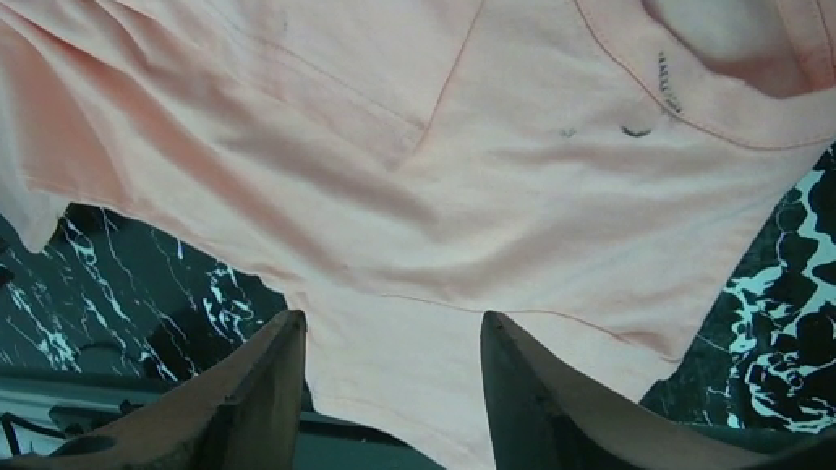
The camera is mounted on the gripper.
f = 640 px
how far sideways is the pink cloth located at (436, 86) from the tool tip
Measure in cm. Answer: 1.9 right
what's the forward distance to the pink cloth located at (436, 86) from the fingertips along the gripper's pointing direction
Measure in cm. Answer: 14.9
